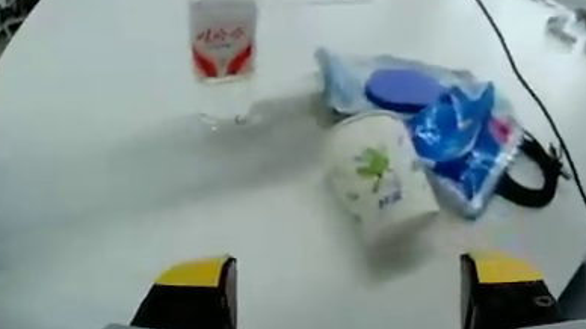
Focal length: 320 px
Question: To stretch a string straight from the camera to one object, which needs the shorter string, the bottle @ (224, 11) or the blue disc? Return JSON.
Answer: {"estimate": "the bottle"}

Question: If a sheet slid horizontally across the camera's lens and covered the bottle @ (224, 11) before the white paper cup, which side did it come in from, left or right? Return JSON.
Answer: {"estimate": "left"}

Question: Dragging both straight at the camera, does the blue disc reach it before the bottle @ (224, 11)? Return JSON.
Answer: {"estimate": "no"}

Question: Is the x-value of the white paper cup larger than that of the bottle @ (224, 11) in the image? Return JSON.
Answer: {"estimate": "yes"}

Question: Which image direction, right or left, takes a centred tool toward the blue disc? Return JSON.
Answer: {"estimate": "right"}

